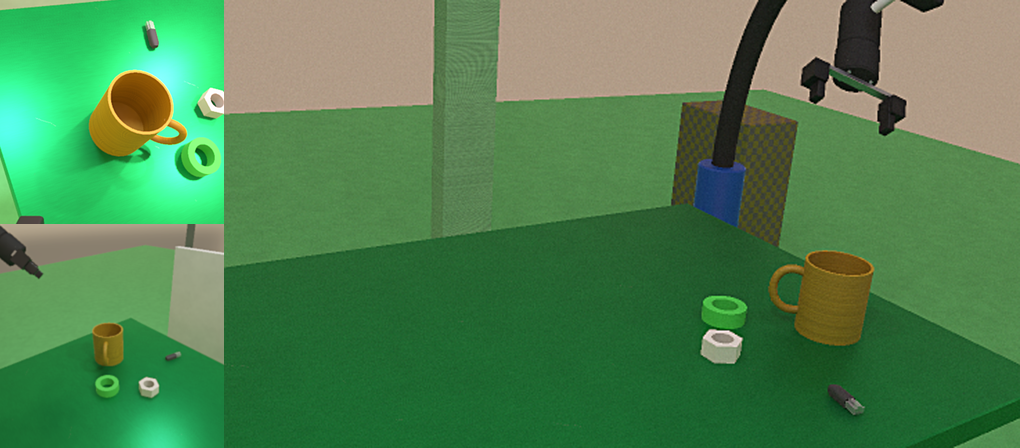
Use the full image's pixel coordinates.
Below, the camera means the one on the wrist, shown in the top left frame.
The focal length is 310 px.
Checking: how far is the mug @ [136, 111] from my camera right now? Close to 43.2 centimeters.
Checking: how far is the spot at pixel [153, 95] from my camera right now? Close to 38.5 centimeters.
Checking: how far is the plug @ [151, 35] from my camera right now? Close to 48.9 centimeters.
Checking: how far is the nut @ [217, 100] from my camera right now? Close to 48.2 centimeters.
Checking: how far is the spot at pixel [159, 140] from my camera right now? Close to 40.4 centimeters.
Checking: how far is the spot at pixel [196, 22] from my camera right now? Close to 54.8 centimeters.
